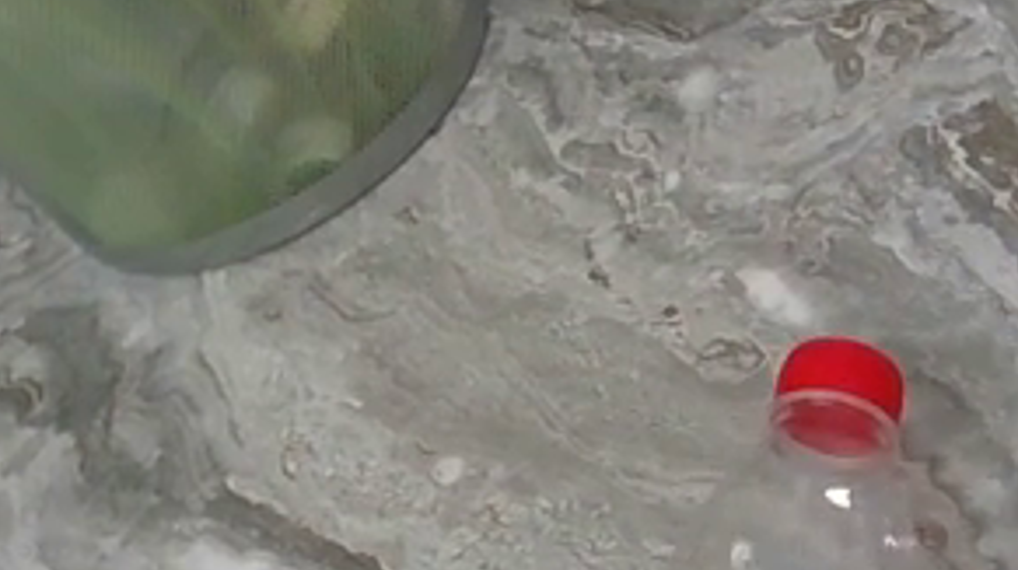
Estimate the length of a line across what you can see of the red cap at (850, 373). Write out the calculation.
True span ≈ 2.9 cm
Opposite edges: (788, 360), (905, 386)
Span in the image = sqrt((905 - 788)^2 + (386 - 360)^2) = 120 px
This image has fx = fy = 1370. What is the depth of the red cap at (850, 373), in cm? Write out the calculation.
Distance from the camera = focal length * true span / span in the image = 1370 * 2.9 / 120 = 33.1 cm
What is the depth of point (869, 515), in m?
0.333
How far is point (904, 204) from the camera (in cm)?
42.4
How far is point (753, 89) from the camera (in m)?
0.489
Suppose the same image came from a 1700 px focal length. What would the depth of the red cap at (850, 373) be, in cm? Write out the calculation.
Distance from the camera = focal length * true span / span in the image = 1700 * 2.9 / 120 = 41.1 cm
